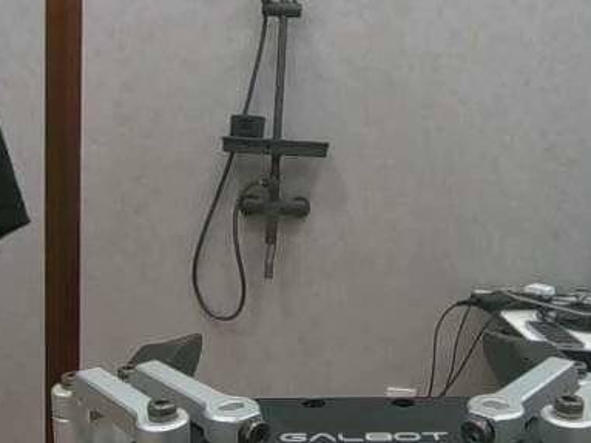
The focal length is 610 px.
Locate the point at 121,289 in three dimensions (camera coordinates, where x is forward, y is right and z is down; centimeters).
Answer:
(177.2, -50.2, 19.5)

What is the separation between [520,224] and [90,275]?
4.097 ft

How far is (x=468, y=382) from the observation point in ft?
5.735

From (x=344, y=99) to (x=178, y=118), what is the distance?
1.548ft

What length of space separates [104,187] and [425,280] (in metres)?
0.957

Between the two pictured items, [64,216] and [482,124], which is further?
[482,124]

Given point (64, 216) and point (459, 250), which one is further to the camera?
point (459, 250)

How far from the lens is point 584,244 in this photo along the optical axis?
172.6 cm

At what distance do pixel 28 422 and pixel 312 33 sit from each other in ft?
4.611

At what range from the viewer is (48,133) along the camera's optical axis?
887 millimetres

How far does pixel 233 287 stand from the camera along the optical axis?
5.792 ft

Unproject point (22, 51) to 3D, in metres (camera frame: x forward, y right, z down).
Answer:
(1.701, -0.764, -0.477)

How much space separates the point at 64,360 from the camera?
934 mm

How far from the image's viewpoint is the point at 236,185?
1.723 m

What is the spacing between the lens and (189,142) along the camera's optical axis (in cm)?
171.8

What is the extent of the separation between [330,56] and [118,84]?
0.602 m

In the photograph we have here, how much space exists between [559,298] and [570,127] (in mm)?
499

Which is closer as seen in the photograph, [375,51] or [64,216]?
[64,216]

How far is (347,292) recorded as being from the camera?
175.9 cm

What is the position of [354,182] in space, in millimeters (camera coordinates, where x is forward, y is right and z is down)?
(1721, 168, -111)

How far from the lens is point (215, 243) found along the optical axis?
174.9 cm
